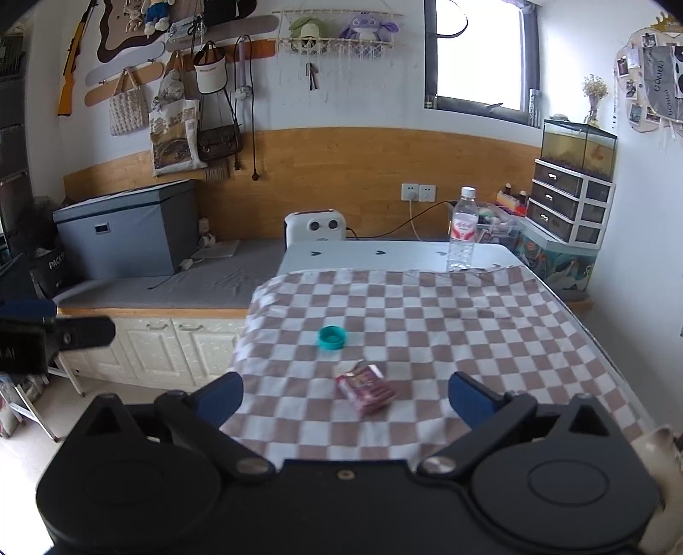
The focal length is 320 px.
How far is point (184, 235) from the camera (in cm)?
129.5
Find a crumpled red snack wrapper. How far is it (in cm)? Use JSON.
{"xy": [365, 387], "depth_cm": 42.1}
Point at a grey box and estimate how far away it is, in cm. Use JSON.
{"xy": [128, 235], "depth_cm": 111.1}
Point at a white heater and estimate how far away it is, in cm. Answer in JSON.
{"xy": [316, 229], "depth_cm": 113.3}
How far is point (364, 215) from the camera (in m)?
1.496
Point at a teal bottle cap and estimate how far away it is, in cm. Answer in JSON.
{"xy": [331, 337], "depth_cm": 54.7}
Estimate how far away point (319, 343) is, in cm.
52.8
